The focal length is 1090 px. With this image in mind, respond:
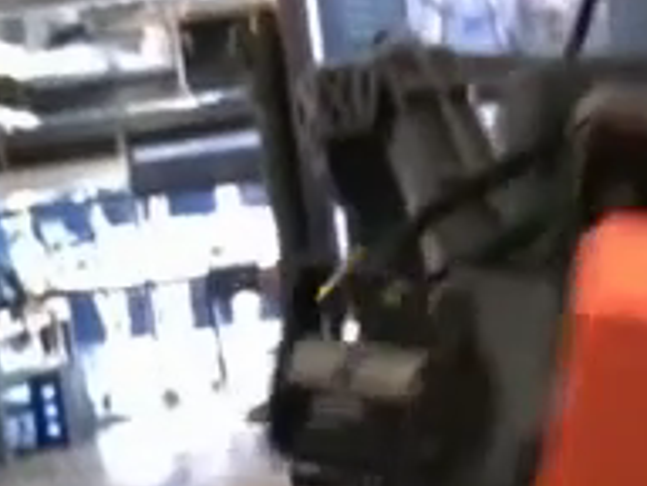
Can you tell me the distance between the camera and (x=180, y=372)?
568.8 cm

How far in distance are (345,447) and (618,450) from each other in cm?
13.0

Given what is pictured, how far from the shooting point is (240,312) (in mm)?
5732

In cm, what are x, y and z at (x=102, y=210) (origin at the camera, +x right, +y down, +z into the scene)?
(-111.4, -14.5, 575.4)

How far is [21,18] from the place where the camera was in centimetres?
584.4

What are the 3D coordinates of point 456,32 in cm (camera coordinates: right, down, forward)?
(14.1, -21.6, 116.7)

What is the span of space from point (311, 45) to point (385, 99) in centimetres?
45.8

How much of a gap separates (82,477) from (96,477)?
0.264 feet

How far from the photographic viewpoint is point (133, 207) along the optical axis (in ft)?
18.93

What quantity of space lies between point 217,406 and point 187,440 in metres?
0.26

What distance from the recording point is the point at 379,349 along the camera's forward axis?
0.30 metres

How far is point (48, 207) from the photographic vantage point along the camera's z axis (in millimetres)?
5737

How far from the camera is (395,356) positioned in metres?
0.30

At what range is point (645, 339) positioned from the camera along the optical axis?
0.17 meters

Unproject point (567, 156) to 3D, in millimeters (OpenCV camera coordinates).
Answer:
(76, -26, 338)

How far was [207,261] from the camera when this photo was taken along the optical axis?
226.54 inches

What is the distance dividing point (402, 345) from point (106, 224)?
5.57 metres
